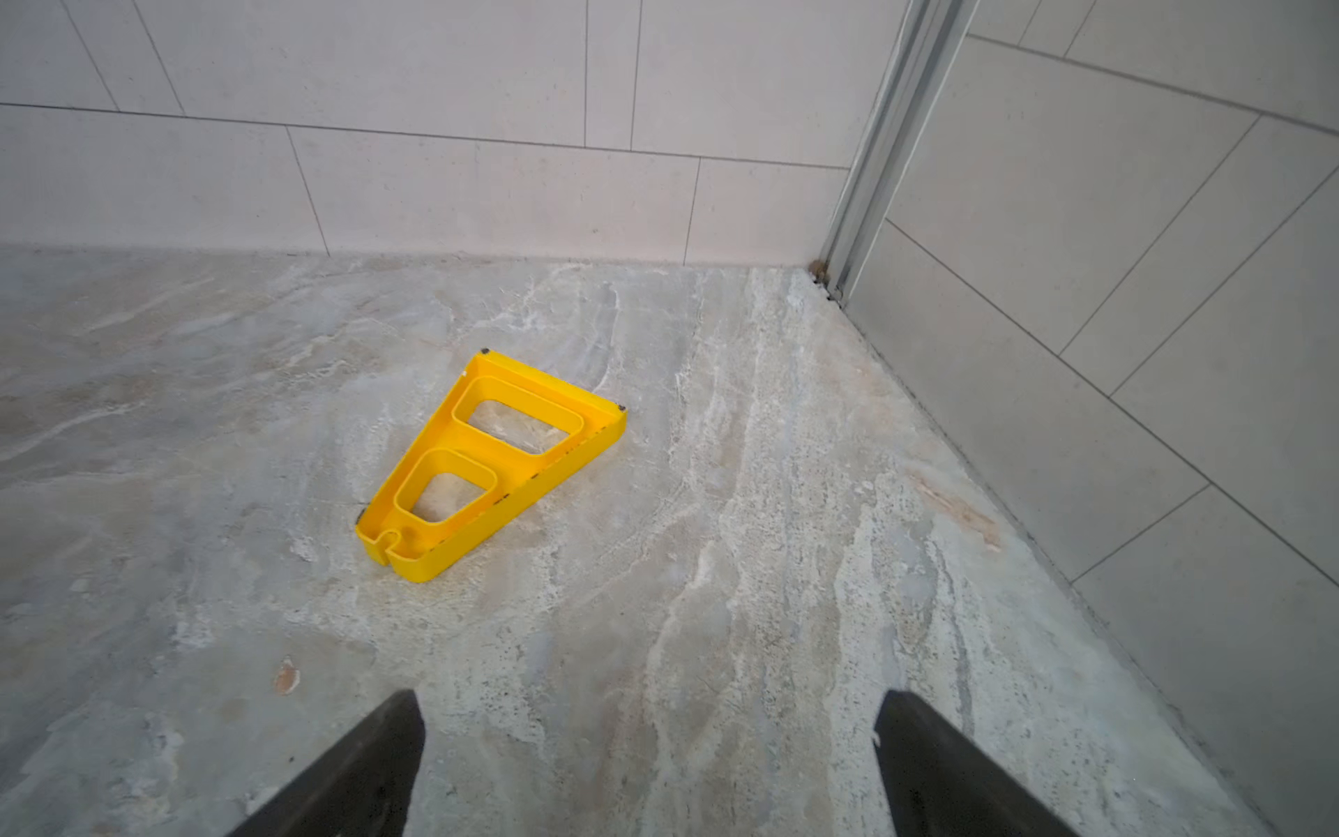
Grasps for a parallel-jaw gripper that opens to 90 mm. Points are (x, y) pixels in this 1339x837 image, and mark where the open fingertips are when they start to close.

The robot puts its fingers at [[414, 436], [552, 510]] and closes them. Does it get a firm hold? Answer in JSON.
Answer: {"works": true}

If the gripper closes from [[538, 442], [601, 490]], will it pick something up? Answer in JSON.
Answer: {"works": true}

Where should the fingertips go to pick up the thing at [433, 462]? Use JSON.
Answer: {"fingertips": [[401, 452], [538, 524]]}

